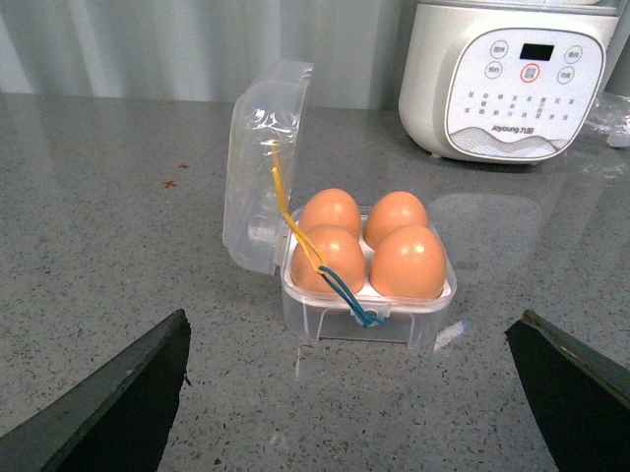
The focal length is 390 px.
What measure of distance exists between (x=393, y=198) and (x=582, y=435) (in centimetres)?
19.3

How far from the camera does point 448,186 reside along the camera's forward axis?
43.2 centimetres

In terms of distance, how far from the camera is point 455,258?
31.3 centimetres

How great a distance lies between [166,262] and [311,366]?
0.460ft

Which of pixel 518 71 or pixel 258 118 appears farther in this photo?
pixel 518 71

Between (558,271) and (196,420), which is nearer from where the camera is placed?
(196,420)

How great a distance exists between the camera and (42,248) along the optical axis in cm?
29.6

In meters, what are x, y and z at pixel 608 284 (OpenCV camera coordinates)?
(0.222, 0.032, 0.293)

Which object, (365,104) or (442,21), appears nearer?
(442,21)

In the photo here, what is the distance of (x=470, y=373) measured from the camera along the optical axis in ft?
0.712

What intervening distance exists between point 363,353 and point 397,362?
0.019 metres

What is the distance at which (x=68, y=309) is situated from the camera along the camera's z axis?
0.797 feet

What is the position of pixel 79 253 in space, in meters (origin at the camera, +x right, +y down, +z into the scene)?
(-0.177, 0.008, 0.294)

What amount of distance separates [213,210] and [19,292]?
15.6cm

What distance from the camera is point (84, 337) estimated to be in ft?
0.734

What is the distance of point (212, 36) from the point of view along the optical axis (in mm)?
636

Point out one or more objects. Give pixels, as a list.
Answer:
- clear plastic box [335, 324]

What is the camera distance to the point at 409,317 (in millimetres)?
215
